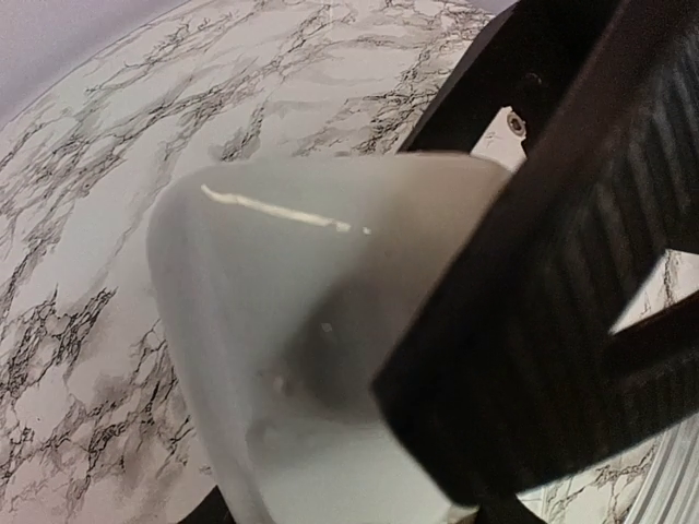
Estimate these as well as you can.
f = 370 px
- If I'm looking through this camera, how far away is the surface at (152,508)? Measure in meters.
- Around 0.164m
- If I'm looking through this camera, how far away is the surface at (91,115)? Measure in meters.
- Around 0.284m
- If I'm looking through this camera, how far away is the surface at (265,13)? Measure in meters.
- Around 0.364m
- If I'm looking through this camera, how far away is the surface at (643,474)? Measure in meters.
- Around 0.185m
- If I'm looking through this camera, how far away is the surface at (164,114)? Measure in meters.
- Around 0.284m
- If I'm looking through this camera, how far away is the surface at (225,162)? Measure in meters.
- Around 0.264m
